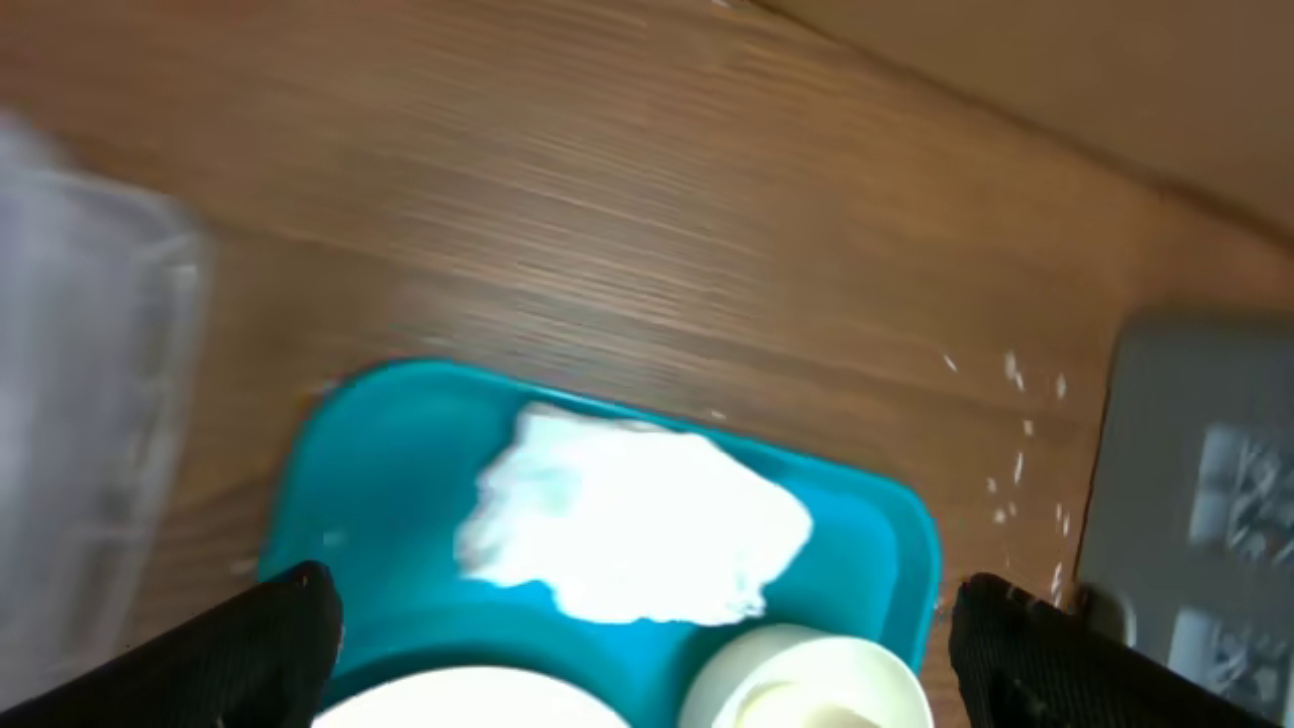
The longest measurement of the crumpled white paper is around 132 millimeters.
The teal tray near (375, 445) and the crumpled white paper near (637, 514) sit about 109 millimeters from each other.
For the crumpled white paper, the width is 88 millimeters.
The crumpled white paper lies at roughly 274 millimeters from the camera.
